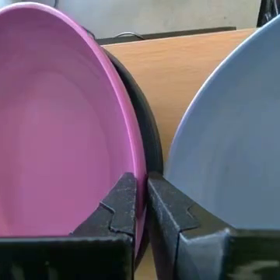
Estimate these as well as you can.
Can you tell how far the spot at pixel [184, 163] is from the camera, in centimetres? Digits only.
12.8

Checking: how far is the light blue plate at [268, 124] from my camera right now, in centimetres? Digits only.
13.3

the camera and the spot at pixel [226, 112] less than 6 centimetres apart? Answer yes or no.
No

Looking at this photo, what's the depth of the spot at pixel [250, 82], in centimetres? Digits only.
12.6

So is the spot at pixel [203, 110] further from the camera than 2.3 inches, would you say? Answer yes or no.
Yes

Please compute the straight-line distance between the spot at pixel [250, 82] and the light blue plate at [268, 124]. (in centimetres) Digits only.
2.4

